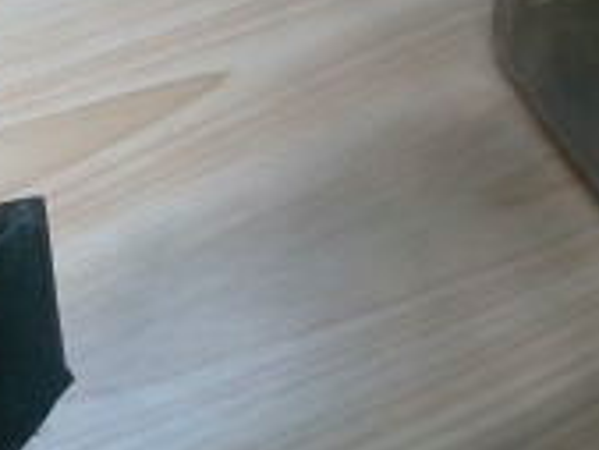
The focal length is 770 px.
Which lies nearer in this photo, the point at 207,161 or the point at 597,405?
the point at 597,405

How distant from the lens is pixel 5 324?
0.080 m

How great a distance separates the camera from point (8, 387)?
80 millimetres

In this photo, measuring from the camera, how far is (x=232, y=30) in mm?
177

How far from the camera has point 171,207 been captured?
0.155 metres

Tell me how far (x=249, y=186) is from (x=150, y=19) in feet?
0.169

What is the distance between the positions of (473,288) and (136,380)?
0.208 feet

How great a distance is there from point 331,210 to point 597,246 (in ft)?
0.173

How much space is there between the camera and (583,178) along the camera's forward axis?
6.07 inches

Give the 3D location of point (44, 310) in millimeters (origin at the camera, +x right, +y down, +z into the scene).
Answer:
(-27, 9, 86)

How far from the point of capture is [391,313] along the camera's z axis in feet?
0.467

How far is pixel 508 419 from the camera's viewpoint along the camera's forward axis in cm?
13.2

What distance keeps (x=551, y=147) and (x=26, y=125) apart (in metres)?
0.111

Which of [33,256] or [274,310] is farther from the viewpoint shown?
[274,310]

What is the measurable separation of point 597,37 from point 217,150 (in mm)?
78

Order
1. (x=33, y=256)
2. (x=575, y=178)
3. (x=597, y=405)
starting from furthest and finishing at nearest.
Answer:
(x=575, y=178) → (x=597, y=405) → (x=33, y=256)

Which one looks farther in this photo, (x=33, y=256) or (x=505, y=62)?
(x=505, y=62)

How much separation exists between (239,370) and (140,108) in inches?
2.47

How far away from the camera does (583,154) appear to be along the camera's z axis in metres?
0.152

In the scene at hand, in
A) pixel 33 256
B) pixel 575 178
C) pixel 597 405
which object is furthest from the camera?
pixel 575 178

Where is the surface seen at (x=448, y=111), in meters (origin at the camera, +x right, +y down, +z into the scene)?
(0.032, -0.024, 0.164)

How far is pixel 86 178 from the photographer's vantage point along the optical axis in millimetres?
159

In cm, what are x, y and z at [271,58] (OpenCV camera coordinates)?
(-0.6, -3.7, 17.2)
